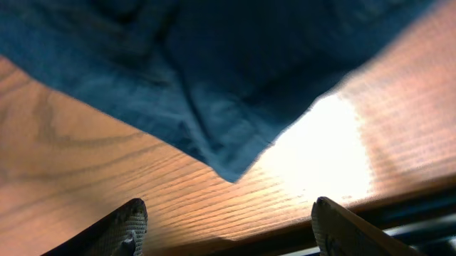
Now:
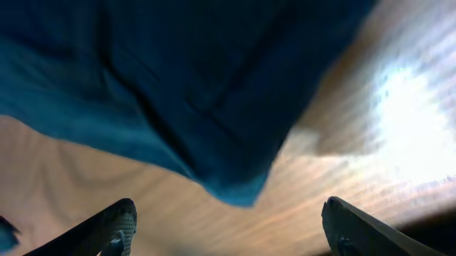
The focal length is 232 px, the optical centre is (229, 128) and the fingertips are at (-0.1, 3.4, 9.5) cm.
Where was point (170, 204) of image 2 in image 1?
[145, 174]
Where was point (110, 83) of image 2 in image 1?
[156, 57]
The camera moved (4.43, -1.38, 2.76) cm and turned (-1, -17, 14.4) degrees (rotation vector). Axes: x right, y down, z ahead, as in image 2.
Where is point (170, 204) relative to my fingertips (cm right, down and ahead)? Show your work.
Match in image 1: (145, 174)
Lens distortion: small
Corrected for the turn = (145, 174) rotated by (1, 17, -14.4) degrees = (229, 178)
Parallax in x = 229 - 170 = 59 px
Pixels from centre = 229 - 229 = 0 px
Depth = (focal length * move right - pixels from centre * move ahead) / parallax = (232 * 4.43 - 0 * 2.76) / 59 = (1027.76 - 0) / 59 = 1027.76 / 59 = 17.4 cm
Right of the camera = (x - centre x) * depth / focal length = (170 - 229) * 17.4 / 232 = -4.4 cm
Down from the camera = (y - centre y) * depth / focal length = (204 - 128) * 17.4 / 232 = 5.7 cm
Offset = (right, down, depth) - fingertips = (-4.4, 5.7, 17.4) - (-0.1, 3.4, 9.5) = (-4.3, 2.3, 7.9) cm
Would the fingertips close on that exact spot? no
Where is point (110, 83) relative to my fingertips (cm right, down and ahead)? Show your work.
Match in image 1: (156, 57)
Lens distortion: small
Corrected for the turn = (156, 57) rotated by (1, 17, -14.4) degrees = (211, 68)
Parallax in x = 211 - 110 = 101 px
Pixels from centre = 211 - 229 = -18 px
Depth = (focal length * move right - pixels from centre * move ahead) / parallax = (232 * 4.43 - (-18) * 2.76) / 101 = (1027.76 - (-49.68)) / 101 = 1077.44 / 101 = 10.7 cm
Right of the camera = (x - centre x) * depth / focal length = (110 - 229) * 10.7 / 232 = -5.5 cm
Down from the camera = (y - centre y) * depth / focal length = (83 - 128) * 10.7 / 232 = -2.1 cm
Offset = (right, down, depth) - fingertips = (-5.5, -2.1, 10.7) - (-0.1, 3.4, 9.5) = (-5.4, -5.5, 1.2) cm
Would the fingertips close on that exact spot? no
